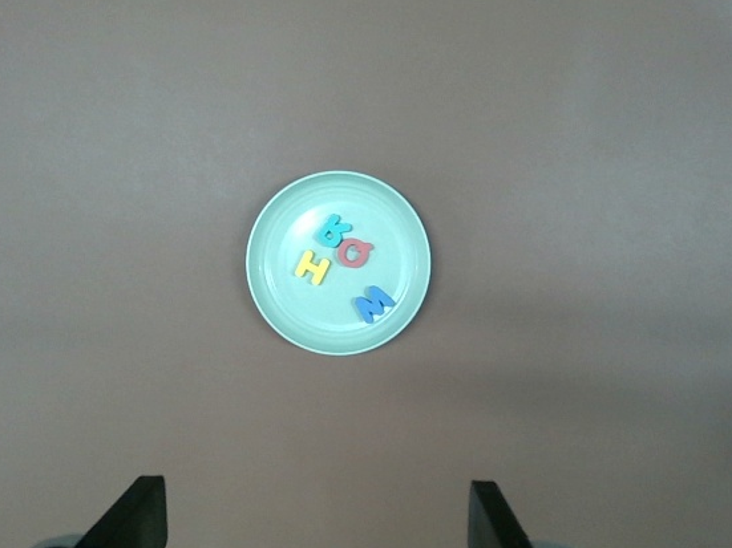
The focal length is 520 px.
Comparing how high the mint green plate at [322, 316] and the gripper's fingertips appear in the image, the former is higher.
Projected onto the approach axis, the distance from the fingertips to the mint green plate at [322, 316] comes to 17 inches.
